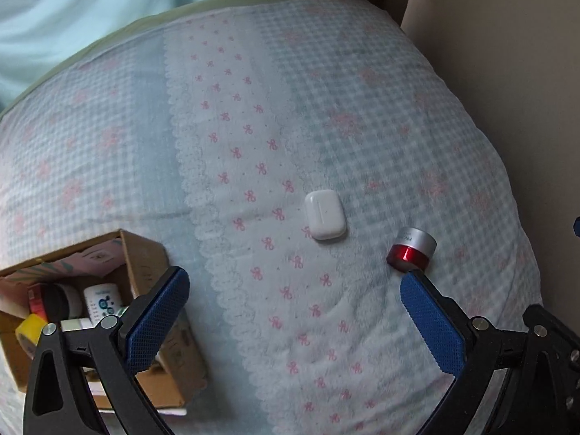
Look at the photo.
To shift a zoomed-in viewing window from the small red-and-silver jar at (412, 249) over to the white bottle at (102, 300), would the window move left or right?
=> left
If the image were rotated by two quarter turns, would the white bottle at (102, 300) sit on the right or left?
=> right
Rotating the image by a half turn, which half holds the cardboard box at (149, 259), left or right?
=> right
If a curtain were drawn across the photo starting from the right edge, would the cardboard box at (149, 259) be hidden before the centre is?
=> no
Which image half, left or right, should the arm drop a lid in so it is on the other side from the small red-and-silver jar at (412, 249)?
=> left
